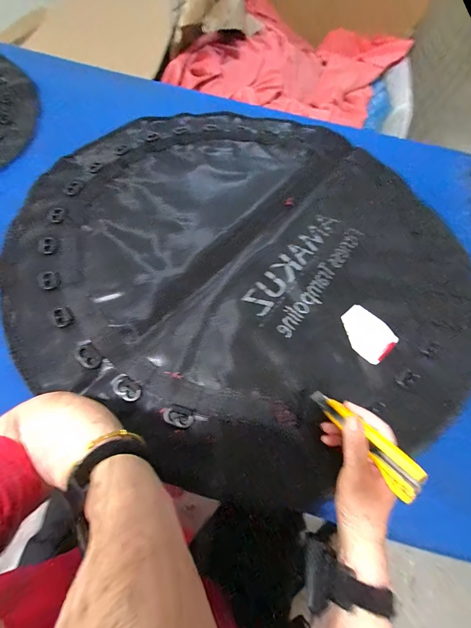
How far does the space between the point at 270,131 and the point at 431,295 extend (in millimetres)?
616

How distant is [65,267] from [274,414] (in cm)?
42.5

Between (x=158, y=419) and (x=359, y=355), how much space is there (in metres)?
0.339

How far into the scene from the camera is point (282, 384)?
430 millimetres

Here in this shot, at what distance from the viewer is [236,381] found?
1.395 ft

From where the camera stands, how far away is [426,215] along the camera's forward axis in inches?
25.36

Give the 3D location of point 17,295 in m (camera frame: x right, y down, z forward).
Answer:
(-0.353, -0.029, 0.437)

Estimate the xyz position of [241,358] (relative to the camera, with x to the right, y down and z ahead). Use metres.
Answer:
(0.009, 0.070, 0.444)

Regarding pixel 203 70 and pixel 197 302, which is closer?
pixel 197 302

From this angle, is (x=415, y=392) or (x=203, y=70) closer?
(x=415, y=392)

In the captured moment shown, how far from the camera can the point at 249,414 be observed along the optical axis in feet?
1.340

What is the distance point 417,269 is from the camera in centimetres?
57.6

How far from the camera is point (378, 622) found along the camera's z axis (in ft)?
0.946

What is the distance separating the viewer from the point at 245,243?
22.54 inches

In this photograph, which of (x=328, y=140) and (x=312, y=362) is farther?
(x=328, y=140)

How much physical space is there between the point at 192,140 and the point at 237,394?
664mm

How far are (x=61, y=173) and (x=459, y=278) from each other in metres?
0.850

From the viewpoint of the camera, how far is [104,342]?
0.424m

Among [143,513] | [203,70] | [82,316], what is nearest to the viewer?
[143,513]

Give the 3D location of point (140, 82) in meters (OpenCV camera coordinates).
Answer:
(-0.322, -0.782, 0.904)

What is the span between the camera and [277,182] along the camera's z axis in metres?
0.684

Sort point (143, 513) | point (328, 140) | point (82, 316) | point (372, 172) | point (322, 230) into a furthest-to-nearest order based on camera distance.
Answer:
point (328, 140) → point (372, 172) → point (322, 230) → point (82, 316) → point (143, 513)
